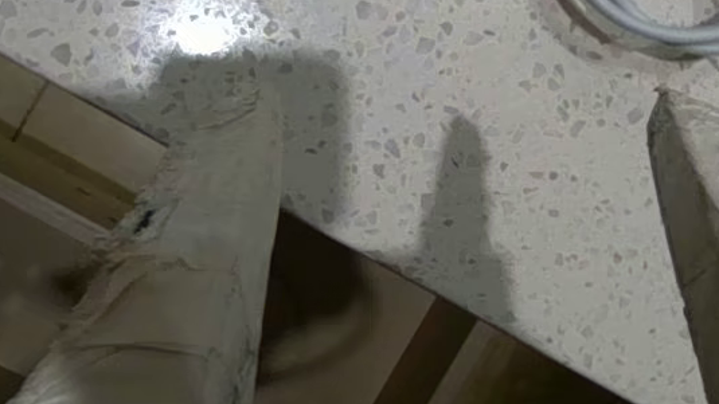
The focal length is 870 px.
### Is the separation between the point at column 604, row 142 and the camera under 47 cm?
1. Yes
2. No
1. Yes

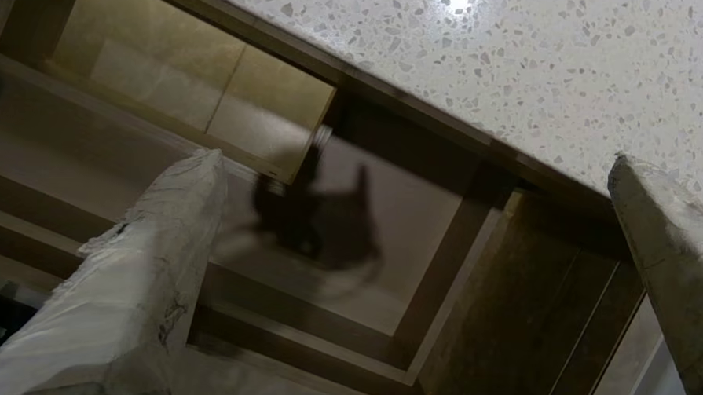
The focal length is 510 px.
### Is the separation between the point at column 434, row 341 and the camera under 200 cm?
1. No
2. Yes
2. Yes

